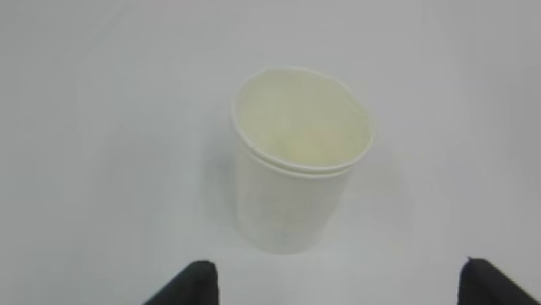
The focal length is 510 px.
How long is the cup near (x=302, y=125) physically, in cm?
10.1 cm
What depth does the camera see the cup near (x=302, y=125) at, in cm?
29.6 cm
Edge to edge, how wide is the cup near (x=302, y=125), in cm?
6.1 cm
